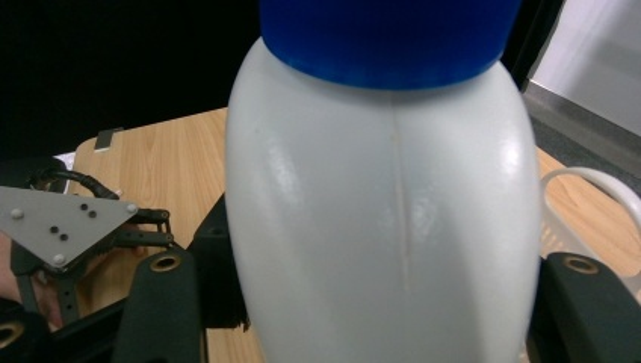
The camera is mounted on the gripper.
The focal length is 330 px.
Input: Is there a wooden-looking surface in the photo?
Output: Yes, there is a light wood-grain surface in view.
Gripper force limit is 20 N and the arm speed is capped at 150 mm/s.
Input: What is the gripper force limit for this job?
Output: The gripper force limit is 20 N.
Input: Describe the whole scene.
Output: A white plastic container with a blue top fills the middle of the view, with dark gripper parts on both sides of it. Behind it is a light wood-grain table, with a grey and black mechanical device on the left and part of a white handled item on the right. The background is black on the left, with a pale wall at the upper right.
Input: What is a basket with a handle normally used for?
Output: It is normally used for holding and carrying things.
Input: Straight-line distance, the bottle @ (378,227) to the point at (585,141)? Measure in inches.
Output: 67.9 inches
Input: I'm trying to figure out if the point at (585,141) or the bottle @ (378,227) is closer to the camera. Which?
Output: The bottle @ (378,227)
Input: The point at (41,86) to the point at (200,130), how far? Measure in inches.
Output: 34.7 inches
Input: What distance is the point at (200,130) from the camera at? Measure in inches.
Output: 19.6 inches
